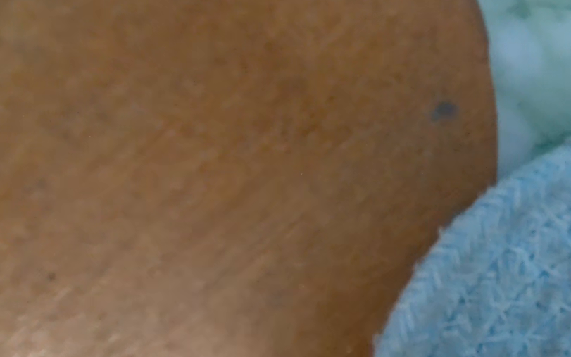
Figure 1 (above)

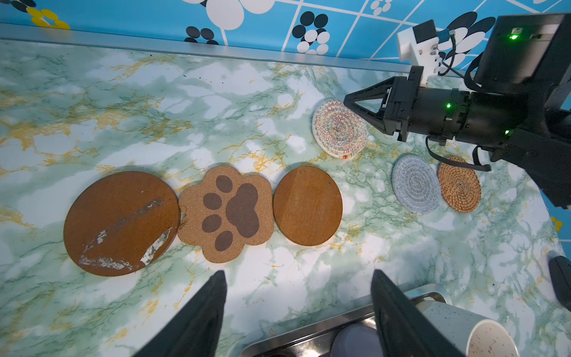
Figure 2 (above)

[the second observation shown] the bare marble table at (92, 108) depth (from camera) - 0.260 m
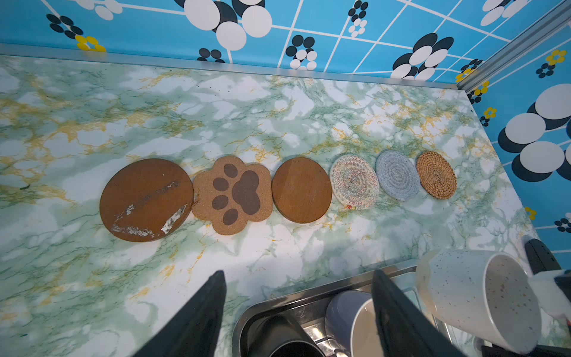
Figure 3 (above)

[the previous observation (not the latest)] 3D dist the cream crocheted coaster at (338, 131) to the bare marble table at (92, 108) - 0.352 m
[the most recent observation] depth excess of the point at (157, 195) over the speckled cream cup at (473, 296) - 0.076 m
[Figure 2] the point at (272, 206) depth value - 0.289 m
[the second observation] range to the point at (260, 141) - 0.314 m
